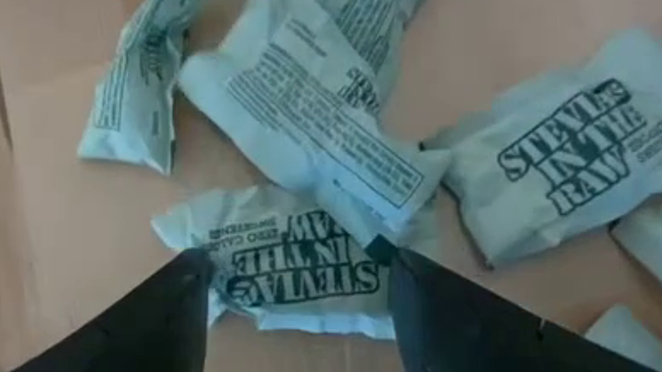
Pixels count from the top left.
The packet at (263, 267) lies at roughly 11 cm from the camera.
